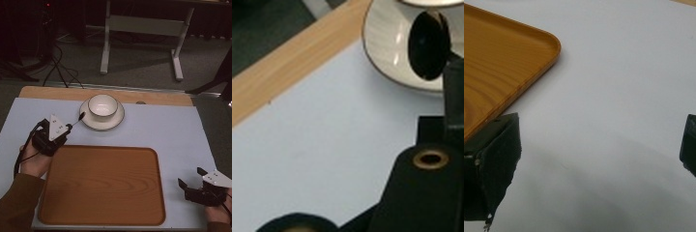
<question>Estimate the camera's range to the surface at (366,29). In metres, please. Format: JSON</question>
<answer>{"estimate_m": 0.340}</answer>
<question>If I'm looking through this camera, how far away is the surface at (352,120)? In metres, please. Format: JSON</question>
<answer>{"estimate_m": 0.336}</answer>
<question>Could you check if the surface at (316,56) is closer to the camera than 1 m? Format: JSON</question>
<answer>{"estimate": true}</answer>
